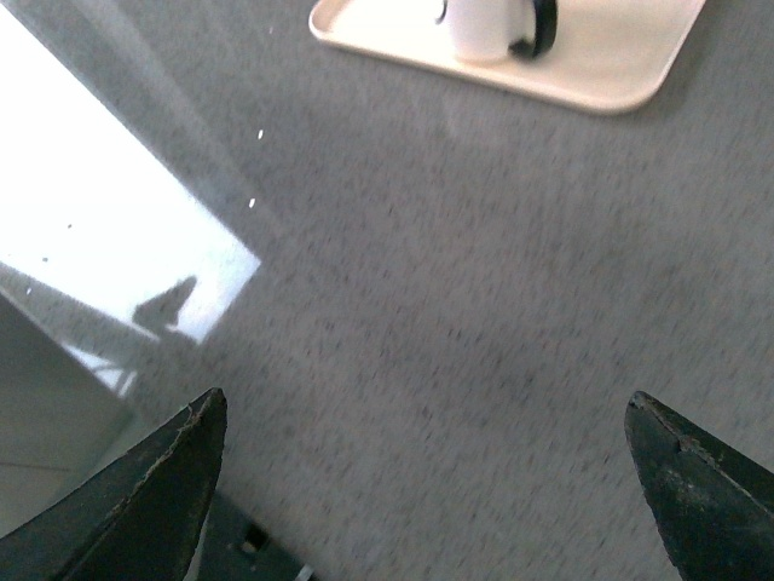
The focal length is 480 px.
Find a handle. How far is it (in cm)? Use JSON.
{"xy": [525, 47], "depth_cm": 35.5}
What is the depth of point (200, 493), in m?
0.087
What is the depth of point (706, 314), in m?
0.265
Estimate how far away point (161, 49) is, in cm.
48.6
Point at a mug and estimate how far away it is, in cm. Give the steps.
Position in the image: (487, 29)
Edges: (449, 30), (555, 30)
Size in the image = 555 - 449 = 106 px
Real size ≈ 7.7 cm
Distance = focal length · real size / size in the image = 480 · 7.7 / 106 = 34.9 cm
